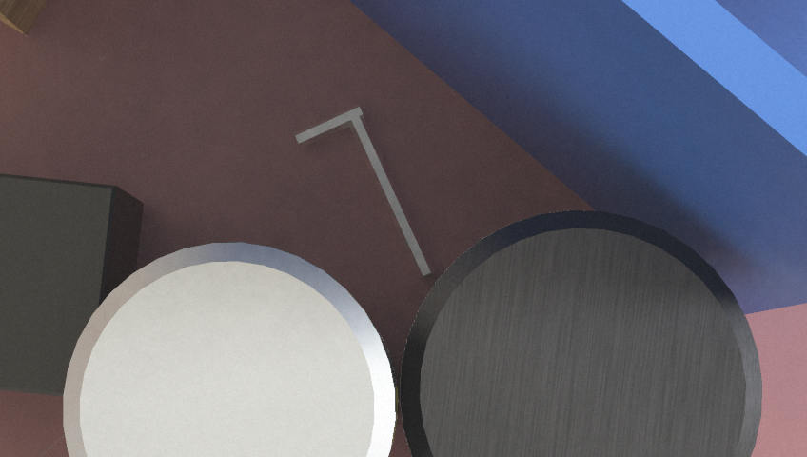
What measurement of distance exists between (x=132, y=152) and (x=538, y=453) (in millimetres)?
164

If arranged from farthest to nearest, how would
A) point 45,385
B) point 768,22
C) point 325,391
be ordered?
point 768,22, point 45,385, point 325,391

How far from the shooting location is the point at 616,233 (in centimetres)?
41.4

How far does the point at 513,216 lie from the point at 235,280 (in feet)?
0.453

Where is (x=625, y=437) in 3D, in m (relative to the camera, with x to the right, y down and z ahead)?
(0.045, 0.042, 0.411)

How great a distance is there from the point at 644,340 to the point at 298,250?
13.6 centimetres

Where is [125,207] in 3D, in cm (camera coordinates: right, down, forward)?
(-6.7, -0.5, 49.3)

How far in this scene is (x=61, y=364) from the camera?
0.472 m

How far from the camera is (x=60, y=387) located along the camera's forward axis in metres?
0.472

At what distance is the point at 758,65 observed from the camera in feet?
1.003

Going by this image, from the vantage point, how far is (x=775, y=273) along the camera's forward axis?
410mm

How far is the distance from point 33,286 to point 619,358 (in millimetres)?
144

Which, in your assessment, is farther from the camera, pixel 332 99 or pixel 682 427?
pixel 332 99

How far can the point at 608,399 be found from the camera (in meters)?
0.412

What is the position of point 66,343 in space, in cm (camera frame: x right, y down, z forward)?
(-7.8, 2.7, 47.3)

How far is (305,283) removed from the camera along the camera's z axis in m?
0.402

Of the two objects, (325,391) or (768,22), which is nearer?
(325,391)

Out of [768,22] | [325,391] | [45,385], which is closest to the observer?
[325,391]

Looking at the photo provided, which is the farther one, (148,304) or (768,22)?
(768,22)

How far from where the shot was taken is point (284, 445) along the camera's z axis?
399mm

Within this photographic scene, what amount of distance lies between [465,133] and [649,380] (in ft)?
0.431

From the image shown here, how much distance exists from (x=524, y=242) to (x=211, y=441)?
0.245ft

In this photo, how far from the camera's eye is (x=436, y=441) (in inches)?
16.18
